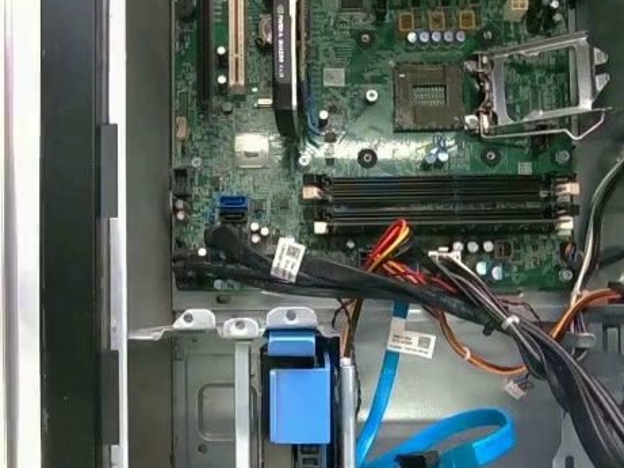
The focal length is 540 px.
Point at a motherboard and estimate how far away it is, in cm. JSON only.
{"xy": [343, 106], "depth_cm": 33.1}
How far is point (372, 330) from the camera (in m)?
0.341
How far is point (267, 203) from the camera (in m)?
0.330
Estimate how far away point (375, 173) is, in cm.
32.9
